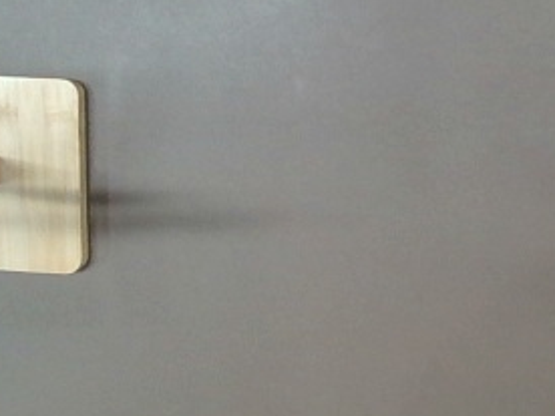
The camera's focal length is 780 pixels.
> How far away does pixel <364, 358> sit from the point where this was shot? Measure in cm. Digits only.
65.2
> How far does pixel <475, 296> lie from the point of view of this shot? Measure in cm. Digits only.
62.2
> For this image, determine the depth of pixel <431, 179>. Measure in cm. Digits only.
61.5
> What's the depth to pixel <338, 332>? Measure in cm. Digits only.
65.3
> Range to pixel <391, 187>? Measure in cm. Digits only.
62.3
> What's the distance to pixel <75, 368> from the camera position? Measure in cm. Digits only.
71.1
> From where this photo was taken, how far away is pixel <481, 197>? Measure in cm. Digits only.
60.8
